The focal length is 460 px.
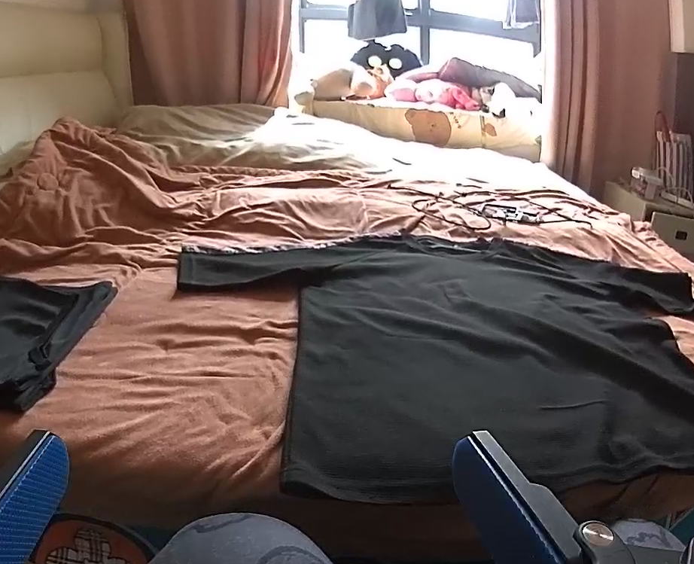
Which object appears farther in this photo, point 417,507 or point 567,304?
point 567,304

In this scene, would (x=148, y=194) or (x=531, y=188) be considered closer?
(x=148, y=194)

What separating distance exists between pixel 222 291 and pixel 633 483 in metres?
0.577

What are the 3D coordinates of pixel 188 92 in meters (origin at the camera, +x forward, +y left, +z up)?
(1.767, 0.643, 0.814)

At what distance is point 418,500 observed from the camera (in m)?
0.333

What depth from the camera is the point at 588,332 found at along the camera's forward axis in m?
0.590

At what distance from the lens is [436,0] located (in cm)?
203.6

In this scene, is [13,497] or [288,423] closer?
[13,497]

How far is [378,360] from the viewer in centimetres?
50.2

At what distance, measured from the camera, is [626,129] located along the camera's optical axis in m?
1.789

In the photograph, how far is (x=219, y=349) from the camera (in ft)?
1.666

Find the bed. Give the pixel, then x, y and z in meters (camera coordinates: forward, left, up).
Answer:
(178, 379), at (0.443, 0.170, -0.100)

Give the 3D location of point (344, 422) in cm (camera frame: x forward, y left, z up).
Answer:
(40.4, 0.0, -12.5)

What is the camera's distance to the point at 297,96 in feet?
6.064

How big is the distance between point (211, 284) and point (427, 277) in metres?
0.339

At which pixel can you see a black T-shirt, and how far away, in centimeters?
(494, 356), 52.1 centimeters

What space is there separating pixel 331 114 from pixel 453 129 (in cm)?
54.5

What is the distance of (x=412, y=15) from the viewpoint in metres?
2.117

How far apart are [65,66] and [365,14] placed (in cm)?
136.2
